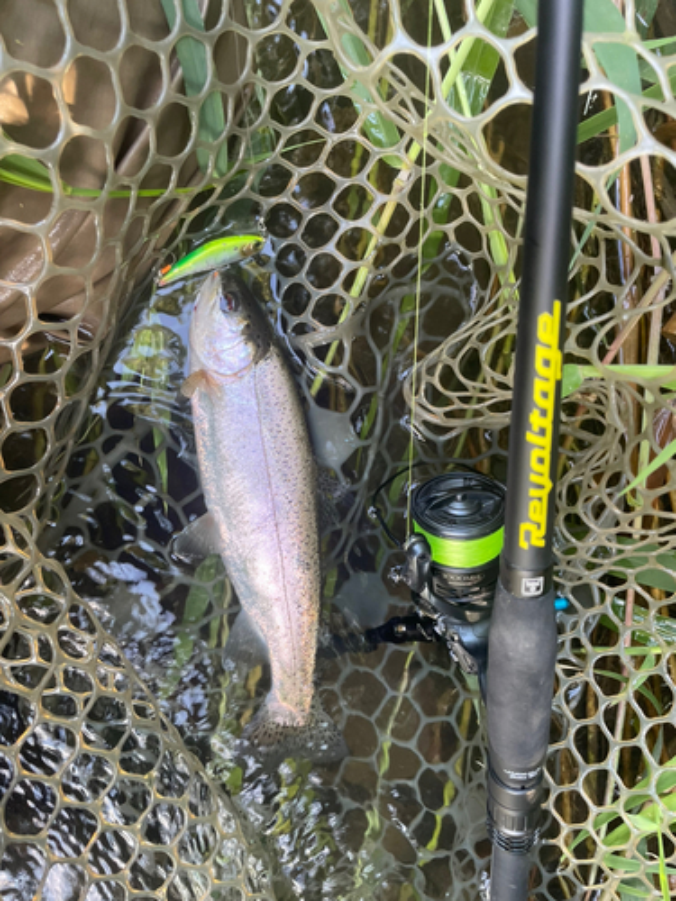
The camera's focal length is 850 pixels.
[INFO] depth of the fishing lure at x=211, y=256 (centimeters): 49
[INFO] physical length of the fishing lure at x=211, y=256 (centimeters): 7
